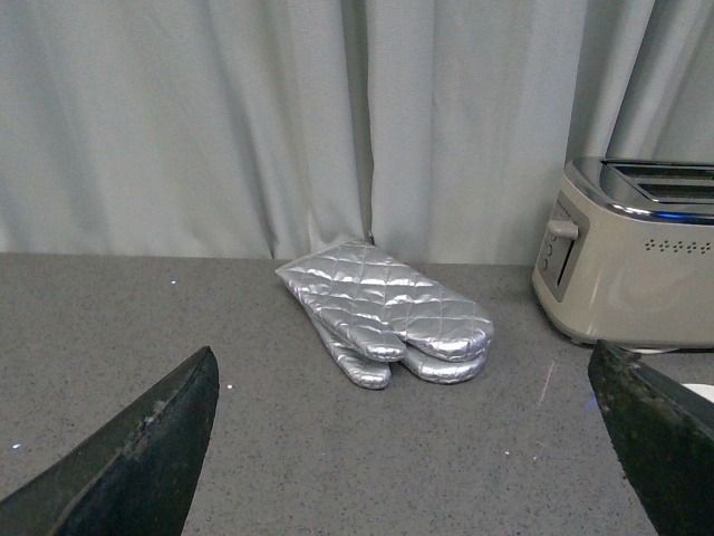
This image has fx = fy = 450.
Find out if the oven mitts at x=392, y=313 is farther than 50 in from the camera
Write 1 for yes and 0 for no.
0
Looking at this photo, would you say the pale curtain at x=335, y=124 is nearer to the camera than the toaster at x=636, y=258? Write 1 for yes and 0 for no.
0
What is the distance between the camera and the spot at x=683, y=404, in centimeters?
Approximately 7.5 cm
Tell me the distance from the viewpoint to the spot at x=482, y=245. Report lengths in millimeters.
Approximately 676 mm
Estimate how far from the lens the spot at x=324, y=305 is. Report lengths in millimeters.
Approximately 533 mm
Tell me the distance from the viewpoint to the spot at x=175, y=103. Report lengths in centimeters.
Approximately 56.6 cm
